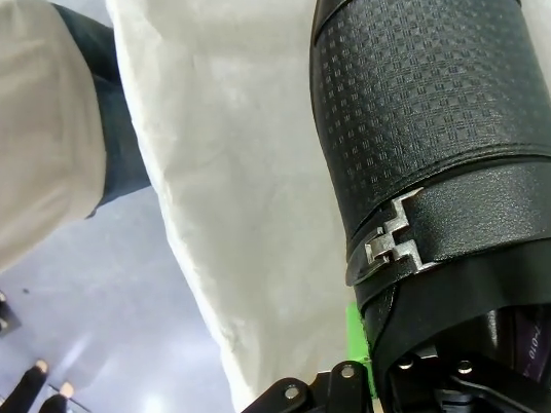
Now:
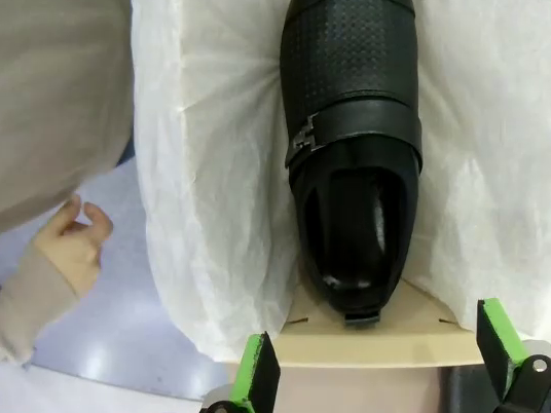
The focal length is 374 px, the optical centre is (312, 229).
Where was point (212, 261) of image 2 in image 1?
[249, 371]
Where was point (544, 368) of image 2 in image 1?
on the gripper
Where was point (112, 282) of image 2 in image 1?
[155, 336]
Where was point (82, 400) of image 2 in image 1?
out of view
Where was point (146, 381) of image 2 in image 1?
out of view
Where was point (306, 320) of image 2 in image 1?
hidden
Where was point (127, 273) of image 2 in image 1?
[168, 326]
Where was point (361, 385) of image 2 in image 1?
out of view
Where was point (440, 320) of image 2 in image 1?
hidden
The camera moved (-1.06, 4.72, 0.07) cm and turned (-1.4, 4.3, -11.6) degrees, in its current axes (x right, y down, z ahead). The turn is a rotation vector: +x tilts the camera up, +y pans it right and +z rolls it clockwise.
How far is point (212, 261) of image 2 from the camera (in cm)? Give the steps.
In image 1: (249, 371)
Lens distortion: too large to triangulate
Depth ≈ 19.4 cm
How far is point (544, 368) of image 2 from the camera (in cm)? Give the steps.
In image 1: it moves with the camera, so can't triangulate
Depth ≈ 8.3 cm
